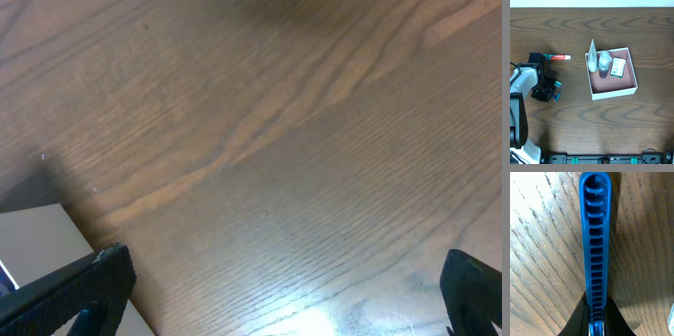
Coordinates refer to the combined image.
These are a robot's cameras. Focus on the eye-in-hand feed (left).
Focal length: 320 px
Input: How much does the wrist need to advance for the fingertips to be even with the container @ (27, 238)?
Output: It's 0.159 metres.
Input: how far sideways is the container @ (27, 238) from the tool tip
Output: Should be 0.233 metres left.
